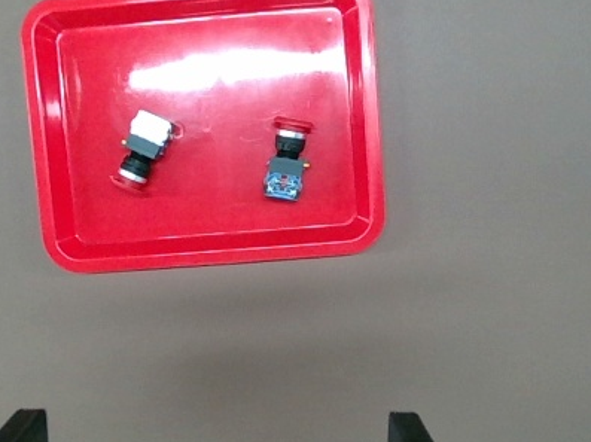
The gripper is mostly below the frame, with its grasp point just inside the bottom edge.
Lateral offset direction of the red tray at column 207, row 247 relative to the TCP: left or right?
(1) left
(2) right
1
